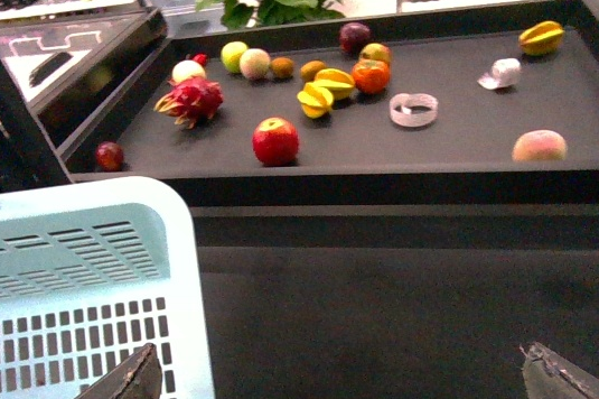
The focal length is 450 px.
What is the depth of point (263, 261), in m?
0.707
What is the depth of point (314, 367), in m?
0.572
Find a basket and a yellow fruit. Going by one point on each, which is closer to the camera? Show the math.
Basket: pixel (67, 276), depth ≈ 40.4 cm
Yellow fruit: pixel (540, 40), depth ≈ 100.9 cm
Depths: 40.4 < 100.9
Closer to the camera: basket
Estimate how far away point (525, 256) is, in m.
0.633
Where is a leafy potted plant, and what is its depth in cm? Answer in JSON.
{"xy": [314, 2], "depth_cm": 170.9}
